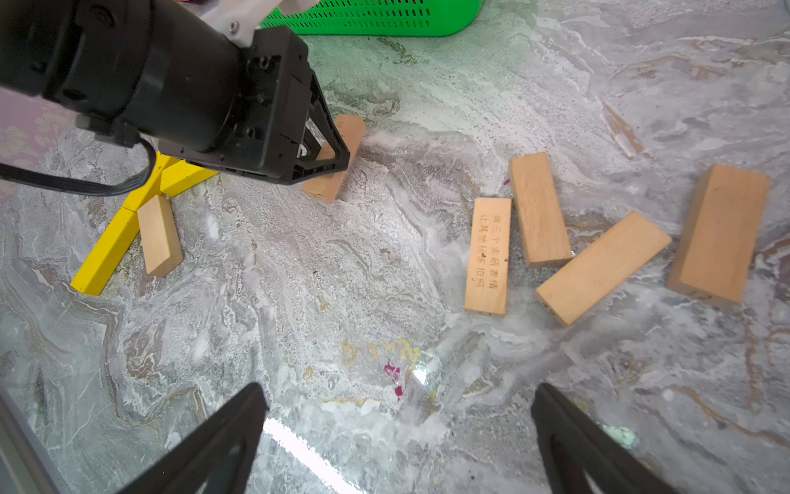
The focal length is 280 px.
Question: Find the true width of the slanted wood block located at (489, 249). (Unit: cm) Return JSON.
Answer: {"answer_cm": 2.5}

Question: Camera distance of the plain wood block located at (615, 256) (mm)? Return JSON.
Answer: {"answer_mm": 162}

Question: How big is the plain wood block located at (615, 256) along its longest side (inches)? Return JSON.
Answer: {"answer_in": 3.0}

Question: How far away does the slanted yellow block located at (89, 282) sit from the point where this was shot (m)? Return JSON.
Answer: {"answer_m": 0.291}

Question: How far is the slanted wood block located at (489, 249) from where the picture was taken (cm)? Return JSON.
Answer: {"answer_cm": 18.5}

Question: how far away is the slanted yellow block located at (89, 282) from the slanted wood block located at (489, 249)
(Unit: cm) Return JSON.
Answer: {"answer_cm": 40.1}

